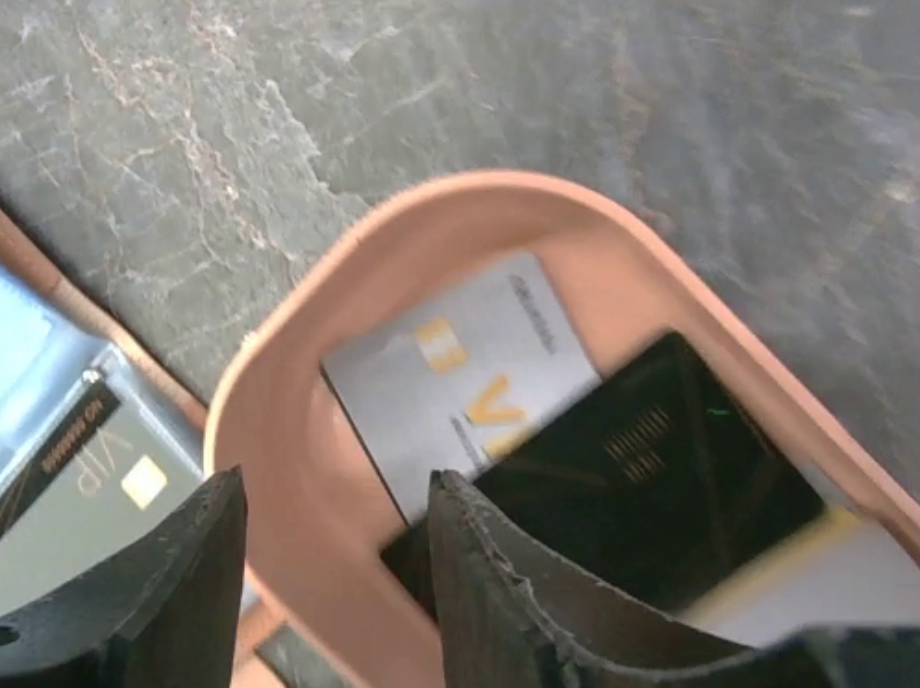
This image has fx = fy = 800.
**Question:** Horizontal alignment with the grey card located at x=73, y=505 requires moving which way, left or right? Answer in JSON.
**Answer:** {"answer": "left"}

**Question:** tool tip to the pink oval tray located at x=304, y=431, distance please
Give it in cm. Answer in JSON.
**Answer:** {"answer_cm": 4.3}

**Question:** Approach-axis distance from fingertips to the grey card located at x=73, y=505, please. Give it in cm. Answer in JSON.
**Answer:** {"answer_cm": 2.4}

